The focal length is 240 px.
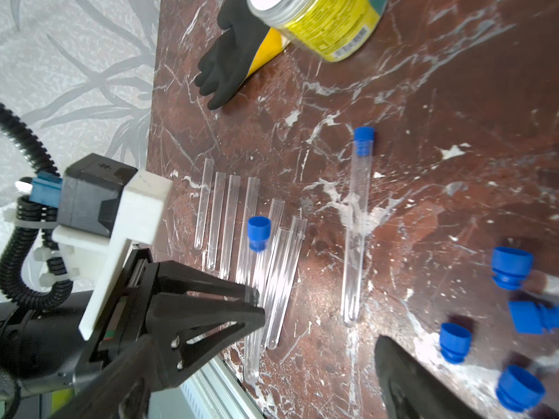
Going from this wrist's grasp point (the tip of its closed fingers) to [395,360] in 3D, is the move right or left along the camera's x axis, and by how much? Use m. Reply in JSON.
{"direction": "right", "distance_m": 0.045}

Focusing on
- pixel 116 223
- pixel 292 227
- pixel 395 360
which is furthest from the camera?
pixel 292 227

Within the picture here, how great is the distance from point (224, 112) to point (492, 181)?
0.331 meters

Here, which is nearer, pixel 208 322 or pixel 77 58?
pixel 208 322

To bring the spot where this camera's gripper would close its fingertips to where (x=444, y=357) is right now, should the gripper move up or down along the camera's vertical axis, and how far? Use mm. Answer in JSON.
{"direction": "down", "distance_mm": 39}

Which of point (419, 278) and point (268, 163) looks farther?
point (268, 163)

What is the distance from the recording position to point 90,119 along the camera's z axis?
0.590 m

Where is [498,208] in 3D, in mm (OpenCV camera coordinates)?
(133, -1, 155)

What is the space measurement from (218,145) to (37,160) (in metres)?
0.278

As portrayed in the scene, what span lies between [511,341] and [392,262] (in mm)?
73

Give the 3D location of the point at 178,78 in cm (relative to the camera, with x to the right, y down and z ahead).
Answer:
(-22.2, -26.7, 50.2)

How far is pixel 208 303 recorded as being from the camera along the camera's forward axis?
0.516 ft

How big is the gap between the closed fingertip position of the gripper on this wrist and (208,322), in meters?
0.073

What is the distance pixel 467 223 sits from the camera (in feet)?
0.538

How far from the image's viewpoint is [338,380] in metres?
0.223

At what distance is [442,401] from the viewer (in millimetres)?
65

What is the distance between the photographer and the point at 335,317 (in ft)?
0.743

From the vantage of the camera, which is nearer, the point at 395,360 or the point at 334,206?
the point at 395,360

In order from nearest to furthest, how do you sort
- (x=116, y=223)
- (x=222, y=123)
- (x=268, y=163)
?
1. (x=116, y=223)
2. (x=268, y=163)
3. (x=222, y=123)

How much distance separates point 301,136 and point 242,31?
17.5cm

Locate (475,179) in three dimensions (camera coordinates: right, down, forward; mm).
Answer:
(126, -18, 162)

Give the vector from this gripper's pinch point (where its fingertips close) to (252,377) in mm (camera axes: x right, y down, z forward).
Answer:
(-30, 156, 213)

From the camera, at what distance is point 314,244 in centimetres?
24.5

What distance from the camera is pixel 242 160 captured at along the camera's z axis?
334mm

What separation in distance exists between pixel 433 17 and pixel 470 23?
25 mm

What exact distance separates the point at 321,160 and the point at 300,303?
0.467 ft

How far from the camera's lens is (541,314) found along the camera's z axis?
0.133 meters
